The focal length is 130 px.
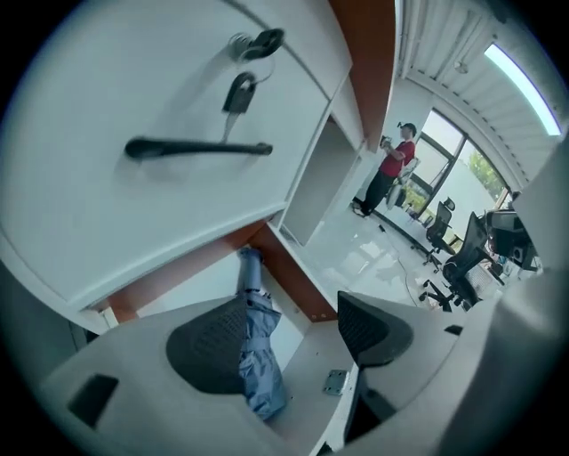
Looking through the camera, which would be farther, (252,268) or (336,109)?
(252,268)

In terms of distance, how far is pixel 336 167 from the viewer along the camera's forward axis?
0.639 metres

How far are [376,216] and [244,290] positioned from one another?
2.840 meters

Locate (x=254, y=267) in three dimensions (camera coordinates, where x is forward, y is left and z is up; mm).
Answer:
(275, 71, -84)

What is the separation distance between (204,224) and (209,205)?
2.2cm

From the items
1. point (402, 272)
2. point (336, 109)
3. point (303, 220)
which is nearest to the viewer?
point (336, 109)

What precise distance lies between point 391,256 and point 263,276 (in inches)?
65.65

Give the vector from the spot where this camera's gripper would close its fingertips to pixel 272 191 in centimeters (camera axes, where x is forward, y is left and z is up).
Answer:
(7.5, 3.0, 10.5)

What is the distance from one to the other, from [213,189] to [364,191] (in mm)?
2857

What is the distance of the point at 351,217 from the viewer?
1.740 metres

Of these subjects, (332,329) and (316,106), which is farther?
(332,329)

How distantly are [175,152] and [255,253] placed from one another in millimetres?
266

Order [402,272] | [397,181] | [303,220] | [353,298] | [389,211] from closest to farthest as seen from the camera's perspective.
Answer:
[353,298]
[303,220]
[402,272]
[397,181]
[389,211]

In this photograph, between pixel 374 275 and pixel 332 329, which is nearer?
pixel 332 329

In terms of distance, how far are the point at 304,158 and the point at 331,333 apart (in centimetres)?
33.9

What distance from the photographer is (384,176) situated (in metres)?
1.555

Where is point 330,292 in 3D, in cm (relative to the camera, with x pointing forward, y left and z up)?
(70.8, -23.8, -36.8)

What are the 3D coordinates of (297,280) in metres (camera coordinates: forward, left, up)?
(0.284, -0.020, -0.116)

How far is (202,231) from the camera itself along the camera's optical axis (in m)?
0.119

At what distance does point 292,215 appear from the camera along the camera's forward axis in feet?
2.925

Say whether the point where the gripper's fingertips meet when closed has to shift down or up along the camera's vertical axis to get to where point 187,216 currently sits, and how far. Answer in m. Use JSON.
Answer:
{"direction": "up", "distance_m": 0.062}

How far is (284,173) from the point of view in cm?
18.0

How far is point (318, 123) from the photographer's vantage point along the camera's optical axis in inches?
6.31

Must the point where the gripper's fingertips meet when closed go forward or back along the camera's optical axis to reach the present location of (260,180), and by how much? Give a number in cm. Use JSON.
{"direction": "forward", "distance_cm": 3.7}

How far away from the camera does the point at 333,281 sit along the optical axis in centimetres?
78.2

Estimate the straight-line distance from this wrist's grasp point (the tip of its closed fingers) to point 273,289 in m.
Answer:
0.225

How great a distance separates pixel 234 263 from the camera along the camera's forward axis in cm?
28.6
